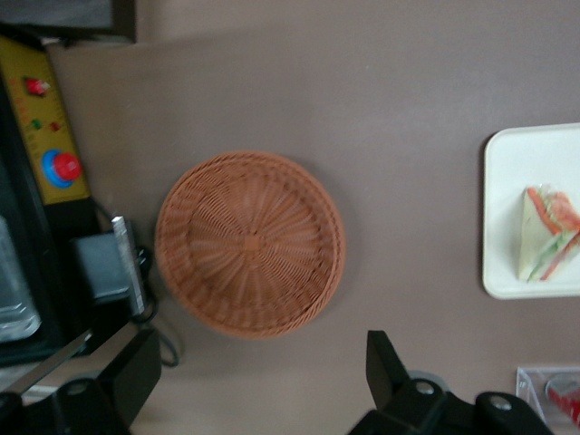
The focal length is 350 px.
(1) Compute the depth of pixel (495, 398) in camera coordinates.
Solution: About 9.7cm
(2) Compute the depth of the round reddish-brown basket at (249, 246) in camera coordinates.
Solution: About 57.6cm
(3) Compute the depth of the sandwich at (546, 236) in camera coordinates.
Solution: About 47.2cm
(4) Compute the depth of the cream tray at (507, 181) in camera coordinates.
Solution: About 53.7cm
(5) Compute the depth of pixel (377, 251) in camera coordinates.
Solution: About 57.6cm
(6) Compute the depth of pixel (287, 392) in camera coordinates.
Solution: About 63.8cm
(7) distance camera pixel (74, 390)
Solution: About 10.1cm
